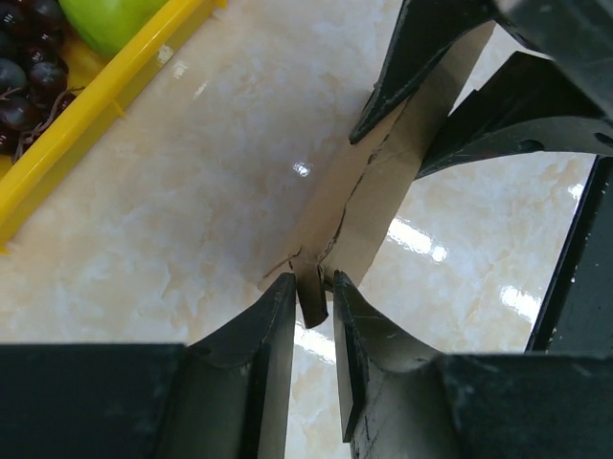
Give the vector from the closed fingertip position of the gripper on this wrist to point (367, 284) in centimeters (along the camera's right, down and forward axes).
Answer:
(4.6, 2.7, 16.8)

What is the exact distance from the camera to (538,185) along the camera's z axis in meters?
0.37

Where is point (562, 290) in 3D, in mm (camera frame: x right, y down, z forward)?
(244, 58, 360)

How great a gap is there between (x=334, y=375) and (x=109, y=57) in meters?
0.29

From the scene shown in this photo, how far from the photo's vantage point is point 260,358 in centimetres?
6.6

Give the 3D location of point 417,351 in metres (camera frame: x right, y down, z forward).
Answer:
(0.021, 0.024, 0.074)

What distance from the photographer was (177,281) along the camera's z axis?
28.5 centimetres

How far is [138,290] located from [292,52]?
23.7 cm

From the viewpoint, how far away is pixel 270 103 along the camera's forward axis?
1.044 feet

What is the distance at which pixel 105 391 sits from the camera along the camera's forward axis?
32 mm

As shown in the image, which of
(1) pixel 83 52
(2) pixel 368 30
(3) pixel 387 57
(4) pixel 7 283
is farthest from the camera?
(2) pixel 368 30

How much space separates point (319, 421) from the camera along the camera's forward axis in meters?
0.30

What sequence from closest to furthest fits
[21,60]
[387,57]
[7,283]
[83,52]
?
1. [387,57]
2. [21,60]
3. [7,283]
4. [83,52]

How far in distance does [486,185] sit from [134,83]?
314 millimetres

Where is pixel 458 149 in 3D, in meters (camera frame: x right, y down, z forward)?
(0.062, -0.034, 0.157)

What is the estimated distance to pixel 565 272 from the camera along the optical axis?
36.3cm

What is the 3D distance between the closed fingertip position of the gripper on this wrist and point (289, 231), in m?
0.16

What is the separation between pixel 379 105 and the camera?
15.9 cm

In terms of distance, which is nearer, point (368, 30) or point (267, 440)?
point (267, 440)

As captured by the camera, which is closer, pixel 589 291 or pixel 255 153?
pixel 255 153

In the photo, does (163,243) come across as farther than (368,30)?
No

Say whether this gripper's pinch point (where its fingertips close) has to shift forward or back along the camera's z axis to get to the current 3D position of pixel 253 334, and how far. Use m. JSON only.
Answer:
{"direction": "back", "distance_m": 0.066}

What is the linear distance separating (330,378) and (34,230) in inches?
9.83

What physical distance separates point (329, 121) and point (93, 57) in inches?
7.57

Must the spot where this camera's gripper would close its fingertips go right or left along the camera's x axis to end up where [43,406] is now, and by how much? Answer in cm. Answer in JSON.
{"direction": "left", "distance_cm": 2.3}

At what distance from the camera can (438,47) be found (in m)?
0.12

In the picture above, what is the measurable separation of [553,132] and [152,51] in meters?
0.24
